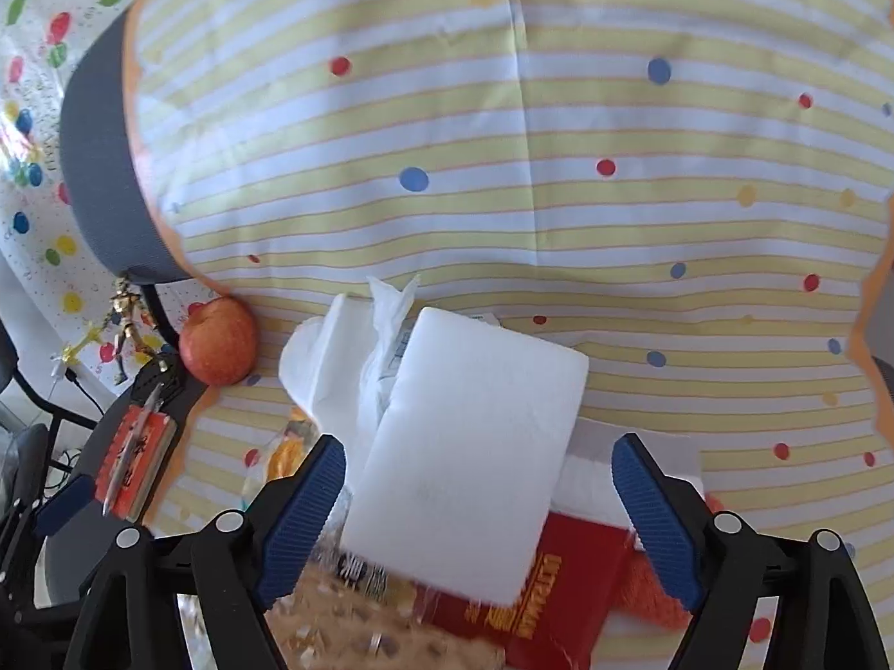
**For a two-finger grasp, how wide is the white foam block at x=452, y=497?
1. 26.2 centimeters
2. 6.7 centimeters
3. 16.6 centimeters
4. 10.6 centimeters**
2.

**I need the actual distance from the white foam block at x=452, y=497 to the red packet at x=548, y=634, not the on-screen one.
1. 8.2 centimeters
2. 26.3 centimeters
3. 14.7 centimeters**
1.

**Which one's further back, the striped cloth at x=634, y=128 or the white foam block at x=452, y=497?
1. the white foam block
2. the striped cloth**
2.

